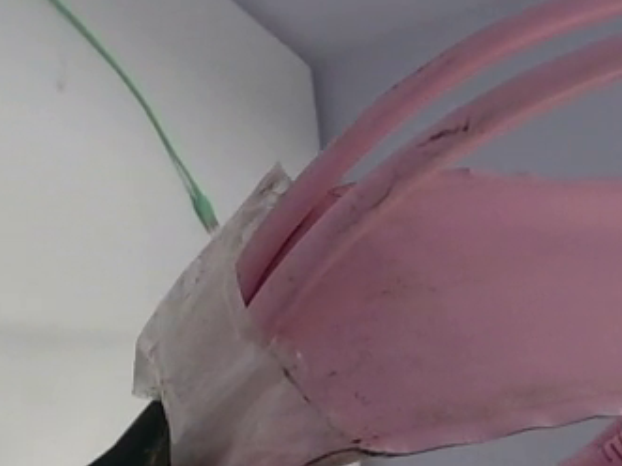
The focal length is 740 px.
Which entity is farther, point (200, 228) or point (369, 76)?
point (369, 76)

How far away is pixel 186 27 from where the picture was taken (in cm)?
68.6

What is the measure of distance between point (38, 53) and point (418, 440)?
0.471m

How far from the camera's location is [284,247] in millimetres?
101

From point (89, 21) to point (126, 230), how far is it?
0.513ft

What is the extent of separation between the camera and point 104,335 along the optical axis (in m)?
0.483

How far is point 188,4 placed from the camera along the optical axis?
69.9 centimetres

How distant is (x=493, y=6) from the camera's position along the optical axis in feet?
2.871

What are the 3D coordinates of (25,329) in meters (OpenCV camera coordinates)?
(-0.169, 0.057, 0.419)

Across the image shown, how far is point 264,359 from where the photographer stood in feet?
0.306

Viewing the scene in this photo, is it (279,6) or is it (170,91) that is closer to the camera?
(170,91)

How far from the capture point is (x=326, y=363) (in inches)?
3.60

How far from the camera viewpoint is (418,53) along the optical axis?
90.6 cm

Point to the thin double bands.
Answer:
(530, 94)

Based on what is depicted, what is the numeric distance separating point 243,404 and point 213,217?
1.828 feet

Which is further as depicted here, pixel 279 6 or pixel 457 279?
pixel 279 6

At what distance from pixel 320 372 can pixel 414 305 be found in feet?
0.049

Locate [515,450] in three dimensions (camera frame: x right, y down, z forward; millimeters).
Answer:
(218, 232, 784)
